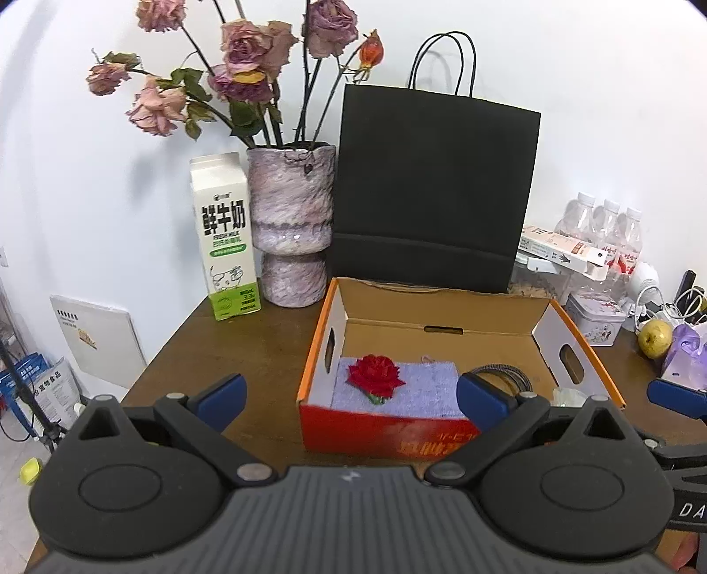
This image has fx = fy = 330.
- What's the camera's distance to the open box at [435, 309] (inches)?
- 17.9in
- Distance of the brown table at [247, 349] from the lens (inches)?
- 16.3in
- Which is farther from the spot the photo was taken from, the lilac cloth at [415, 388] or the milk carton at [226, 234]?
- the milk carton
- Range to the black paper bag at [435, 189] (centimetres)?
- 39.4cm
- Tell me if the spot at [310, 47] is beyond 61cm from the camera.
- nope
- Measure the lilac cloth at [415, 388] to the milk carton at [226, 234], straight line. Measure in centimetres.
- 30.7cm
